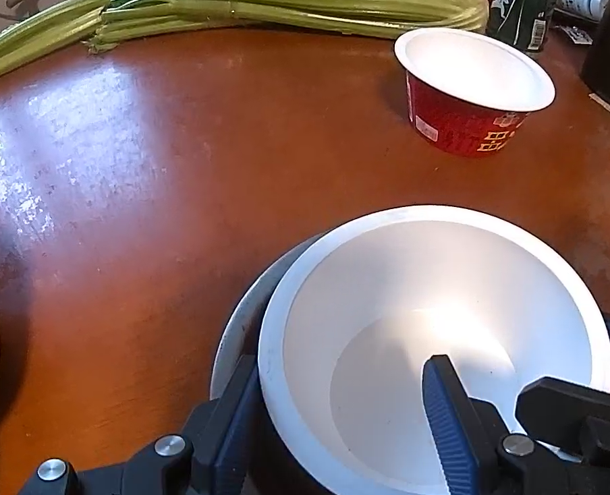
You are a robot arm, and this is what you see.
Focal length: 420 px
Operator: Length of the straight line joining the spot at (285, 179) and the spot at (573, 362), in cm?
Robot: I get 18.2 cm.
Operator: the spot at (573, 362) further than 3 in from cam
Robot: yes
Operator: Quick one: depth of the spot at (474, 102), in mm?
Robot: About 204 mm from the camera.
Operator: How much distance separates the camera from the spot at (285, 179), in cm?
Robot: I'd say 24.2 cm.
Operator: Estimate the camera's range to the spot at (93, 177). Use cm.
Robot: The depth is 24.7 cm.
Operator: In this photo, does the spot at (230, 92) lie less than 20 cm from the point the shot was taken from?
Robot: no
